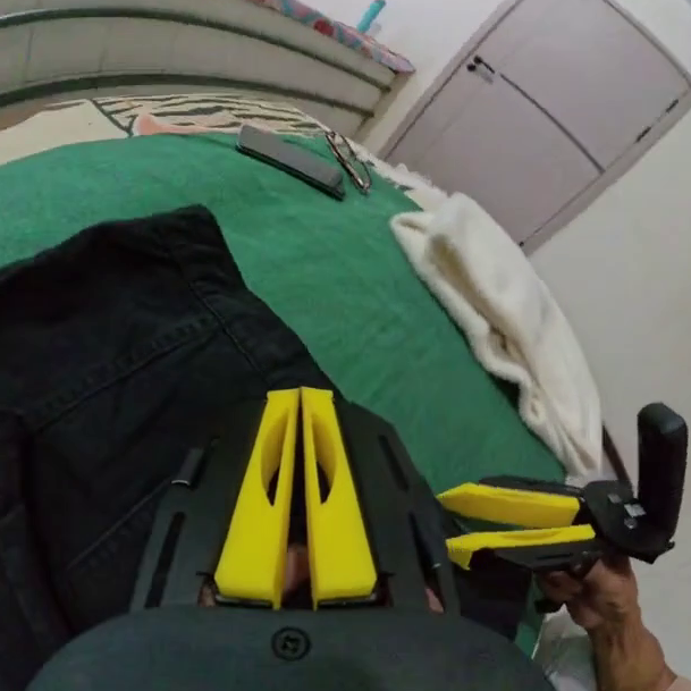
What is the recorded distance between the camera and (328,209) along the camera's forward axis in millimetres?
433

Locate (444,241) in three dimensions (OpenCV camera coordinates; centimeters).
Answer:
(14.0, -14.8, 43.6)

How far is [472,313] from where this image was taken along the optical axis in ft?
1.457

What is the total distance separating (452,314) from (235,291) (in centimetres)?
31.9

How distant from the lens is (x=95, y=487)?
0.370ft

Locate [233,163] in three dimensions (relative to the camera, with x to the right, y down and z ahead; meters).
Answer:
(-0.136, -0.241, 0.368)

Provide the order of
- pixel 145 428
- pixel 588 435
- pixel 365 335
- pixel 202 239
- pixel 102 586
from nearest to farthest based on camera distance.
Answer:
pixel 102 586 → pixel 145 428 → pixel 202 239 → pixel 365 335 → pixel 588 435

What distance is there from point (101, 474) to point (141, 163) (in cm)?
32.7

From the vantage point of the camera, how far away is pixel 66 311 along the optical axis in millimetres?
151

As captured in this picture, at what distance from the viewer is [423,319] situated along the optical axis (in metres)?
0.403

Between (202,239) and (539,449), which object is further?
(539,449)

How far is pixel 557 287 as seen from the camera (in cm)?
175.3

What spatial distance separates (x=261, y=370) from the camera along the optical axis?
202mm

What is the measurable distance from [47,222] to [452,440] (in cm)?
42.7

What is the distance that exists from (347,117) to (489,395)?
194.7 cm

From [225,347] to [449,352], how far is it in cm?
29.1

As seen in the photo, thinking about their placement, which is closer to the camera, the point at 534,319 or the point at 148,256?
the point at 148,256

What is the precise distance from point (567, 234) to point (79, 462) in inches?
86.40

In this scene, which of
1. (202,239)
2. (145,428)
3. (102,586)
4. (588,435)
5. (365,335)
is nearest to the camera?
(102,586)

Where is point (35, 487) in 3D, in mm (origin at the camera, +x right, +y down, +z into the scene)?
(-147, 62, 94)

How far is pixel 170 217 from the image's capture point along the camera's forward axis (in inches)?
8.16

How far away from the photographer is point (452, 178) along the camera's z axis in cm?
181.3

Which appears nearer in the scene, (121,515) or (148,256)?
(121,515)
